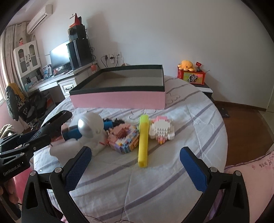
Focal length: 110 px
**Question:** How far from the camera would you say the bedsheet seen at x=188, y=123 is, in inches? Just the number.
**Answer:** 7.7

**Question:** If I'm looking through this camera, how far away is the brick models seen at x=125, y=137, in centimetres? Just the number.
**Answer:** 17.0

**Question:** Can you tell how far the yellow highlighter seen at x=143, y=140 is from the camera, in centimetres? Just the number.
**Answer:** 15.6

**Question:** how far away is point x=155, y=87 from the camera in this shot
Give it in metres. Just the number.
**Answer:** 0.219

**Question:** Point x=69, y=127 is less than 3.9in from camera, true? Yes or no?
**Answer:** no

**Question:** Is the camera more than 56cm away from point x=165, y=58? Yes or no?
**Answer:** yes

